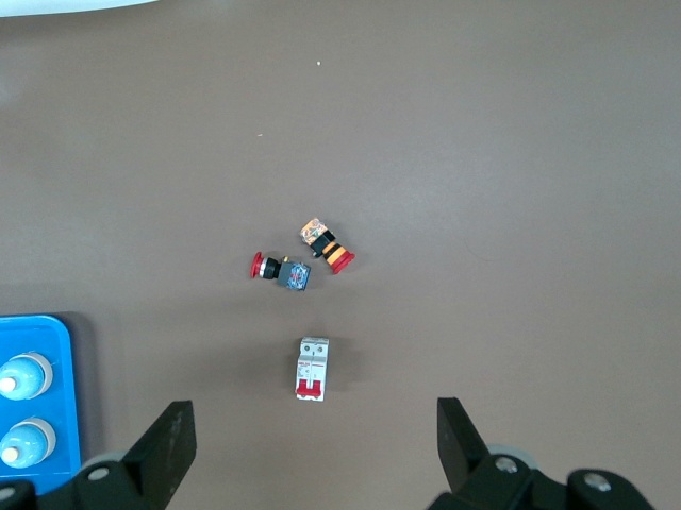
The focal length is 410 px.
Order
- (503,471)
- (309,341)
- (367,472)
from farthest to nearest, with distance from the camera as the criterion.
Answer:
(367,472), (309,341), (503,471)

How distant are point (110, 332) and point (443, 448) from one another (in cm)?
58.5

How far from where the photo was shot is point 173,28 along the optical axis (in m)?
0.568

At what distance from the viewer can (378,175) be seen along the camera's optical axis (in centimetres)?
57.2

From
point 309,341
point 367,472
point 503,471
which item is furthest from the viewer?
point 367,472

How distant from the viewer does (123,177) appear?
579 mm

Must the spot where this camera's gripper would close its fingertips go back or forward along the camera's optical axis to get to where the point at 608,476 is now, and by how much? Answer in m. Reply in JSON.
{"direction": "back", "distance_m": 0.069}

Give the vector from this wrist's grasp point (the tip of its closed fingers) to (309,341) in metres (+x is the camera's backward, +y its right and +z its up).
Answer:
(-0.390, -0.034, -0.055)

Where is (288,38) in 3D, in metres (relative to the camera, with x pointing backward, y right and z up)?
(-0.566, -0.075, 0.302)

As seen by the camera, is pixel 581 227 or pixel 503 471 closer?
pixel 503 471

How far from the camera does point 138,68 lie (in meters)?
0.572

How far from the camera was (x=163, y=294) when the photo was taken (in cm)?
58.6

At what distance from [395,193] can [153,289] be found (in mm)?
369

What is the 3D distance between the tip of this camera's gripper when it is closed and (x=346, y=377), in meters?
0.438

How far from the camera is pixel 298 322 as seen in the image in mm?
584

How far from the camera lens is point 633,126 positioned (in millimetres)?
562

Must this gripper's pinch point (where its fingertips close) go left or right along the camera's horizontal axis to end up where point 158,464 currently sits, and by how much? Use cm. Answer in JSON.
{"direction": "left", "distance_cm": 4.3}

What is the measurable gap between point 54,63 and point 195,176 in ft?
0.836

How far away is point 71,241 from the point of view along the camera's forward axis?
585 mm

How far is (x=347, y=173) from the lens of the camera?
1.880 feet

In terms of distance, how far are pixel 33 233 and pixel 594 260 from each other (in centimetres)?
79.7

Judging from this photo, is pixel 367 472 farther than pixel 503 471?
Yes

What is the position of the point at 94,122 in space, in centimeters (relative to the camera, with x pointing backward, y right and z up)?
(-57.7, -35.1, 19.0)

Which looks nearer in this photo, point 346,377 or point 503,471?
point 503,471

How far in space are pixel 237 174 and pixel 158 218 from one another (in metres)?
0.130

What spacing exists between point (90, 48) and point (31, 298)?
1.202ft

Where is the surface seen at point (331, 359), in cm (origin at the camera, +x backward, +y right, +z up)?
(-58.6, -1.6, -14.7)
